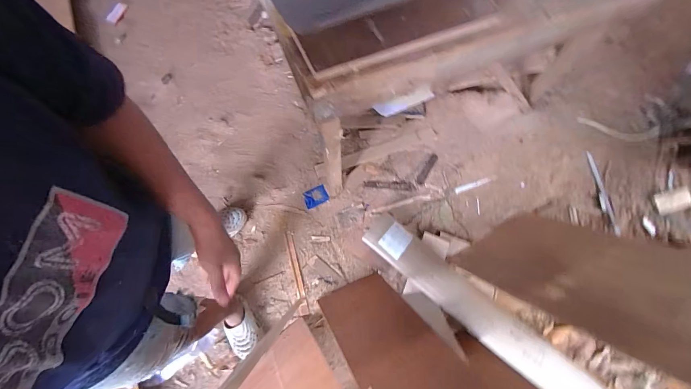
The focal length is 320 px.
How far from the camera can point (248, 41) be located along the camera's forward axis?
188.4 centimetres

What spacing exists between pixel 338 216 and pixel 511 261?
738 mm

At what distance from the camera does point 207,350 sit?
4.091ft

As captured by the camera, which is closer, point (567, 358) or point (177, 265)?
point (177, 265)

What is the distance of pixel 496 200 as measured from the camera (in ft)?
5.136

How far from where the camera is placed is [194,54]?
1873mm

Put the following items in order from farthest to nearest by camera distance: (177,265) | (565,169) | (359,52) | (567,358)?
(565,169) > (567,358) > (177,265) > (359,52)

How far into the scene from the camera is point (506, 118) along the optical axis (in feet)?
5.162

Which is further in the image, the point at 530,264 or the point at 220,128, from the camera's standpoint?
the point at 220,128

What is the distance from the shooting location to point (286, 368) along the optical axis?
112.6cm

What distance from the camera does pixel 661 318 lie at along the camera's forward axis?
861mm

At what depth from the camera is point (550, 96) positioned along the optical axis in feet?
5.710

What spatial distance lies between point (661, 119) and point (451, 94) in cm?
133.9

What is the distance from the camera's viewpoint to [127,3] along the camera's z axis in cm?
210.4

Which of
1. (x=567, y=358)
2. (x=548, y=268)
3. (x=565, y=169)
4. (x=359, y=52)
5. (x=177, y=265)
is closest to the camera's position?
(x=359, y=52)

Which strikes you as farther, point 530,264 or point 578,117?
point 578,117

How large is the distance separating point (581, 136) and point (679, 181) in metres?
0.667

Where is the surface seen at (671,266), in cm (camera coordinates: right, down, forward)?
(107.0, 23.6, 103.4)

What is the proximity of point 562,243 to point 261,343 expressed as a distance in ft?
4.213

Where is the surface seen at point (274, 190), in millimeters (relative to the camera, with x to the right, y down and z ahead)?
(-347, -21, 1537)

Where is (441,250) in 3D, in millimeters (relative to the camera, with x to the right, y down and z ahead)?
(426, 249, 1400)

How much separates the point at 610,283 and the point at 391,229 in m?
0.751

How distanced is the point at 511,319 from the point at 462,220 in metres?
0.456
